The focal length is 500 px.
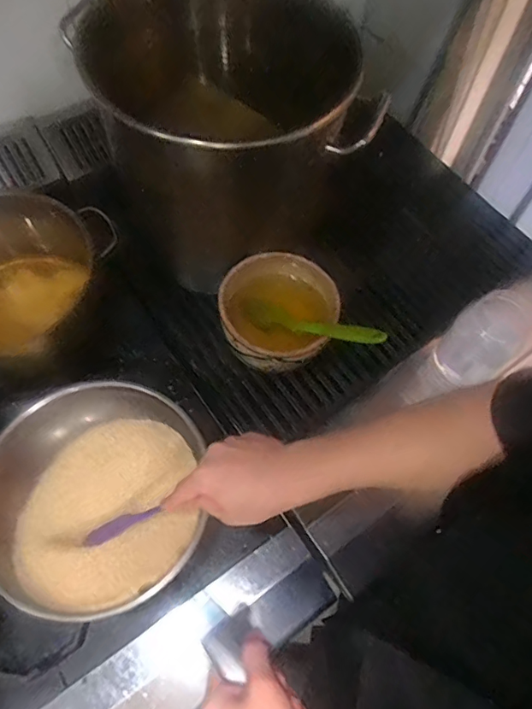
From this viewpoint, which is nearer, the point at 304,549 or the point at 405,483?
the point at 405,483

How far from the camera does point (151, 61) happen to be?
0.636m

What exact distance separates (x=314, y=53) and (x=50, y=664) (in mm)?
792

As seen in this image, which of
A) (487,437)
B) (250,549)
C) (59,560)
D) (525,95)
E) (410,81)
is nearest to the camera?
(487,437)

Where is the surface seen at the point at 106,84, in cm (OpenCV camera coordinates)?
(-20.8, -35.3, 64.6)

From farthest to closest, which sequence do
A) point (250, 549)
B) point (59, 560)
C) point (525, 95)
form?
point (525, 95) > point (250, 549) > point (59, 560)

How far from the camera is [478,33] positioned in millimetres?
833

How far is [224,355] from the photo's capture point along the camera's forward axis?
0.703 meters

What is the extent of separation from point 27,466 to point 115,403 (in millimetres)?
123

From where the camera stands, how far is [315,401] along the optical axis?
0.692 m

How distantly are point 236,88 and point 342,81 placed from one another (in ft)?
0.463

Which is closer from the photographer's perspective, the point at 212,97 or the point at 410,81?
the point at 212,97

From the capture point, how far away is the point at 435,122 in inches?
41.04

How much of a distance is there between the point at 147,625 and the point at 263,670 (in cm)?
19.9

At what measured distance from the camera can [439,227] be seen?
811mm

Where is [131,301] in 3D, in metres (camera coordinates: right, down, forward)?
(-0.194, -0.077, 0.715)

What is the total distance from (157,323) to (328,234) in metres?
0.291

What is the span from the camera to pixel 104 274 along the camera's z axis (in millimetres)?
705

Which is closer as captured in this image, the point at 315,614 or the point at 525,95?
the point at 315,614

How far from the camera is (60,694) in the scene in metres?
0.534

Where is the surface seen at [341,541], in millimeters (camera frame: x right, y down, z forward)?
(93, 229, 608)

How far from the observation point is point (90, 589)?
1.720 feet

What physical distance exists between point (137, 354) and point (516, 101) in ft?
3.653
